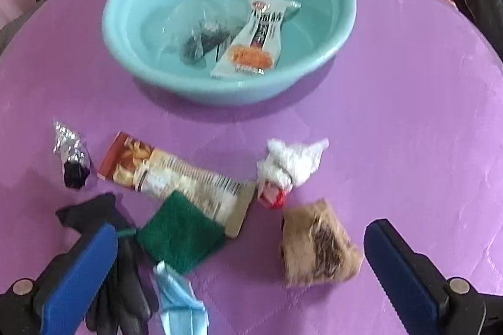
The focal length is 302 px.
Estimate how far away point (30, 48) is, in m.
0.390
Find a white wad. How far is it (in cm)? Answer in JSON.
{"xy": [289, 164], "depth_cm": 25.5}
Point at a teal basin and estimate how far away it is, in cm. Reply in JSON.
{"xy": [130, 49], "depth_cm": 27.2}
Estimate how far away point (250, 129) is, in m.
0.318
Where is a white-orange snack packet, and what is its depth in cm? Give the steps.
Position in the image: (256, 35)
Opposite edges: (238, 32), (281, 52)
Size in pixels = sqrt((281 - 238)^2 + (52 - 32)^2) = 47 px
Real size ≈ 5.5 cm
Depth = focal length * real size / size in pixels = 302 * 5.5 / 47 = 35.3 cm
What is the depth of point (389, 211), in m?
0.261
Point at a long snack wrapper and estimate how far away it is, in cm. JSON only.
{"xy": [175, 176], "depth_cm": 28.7}
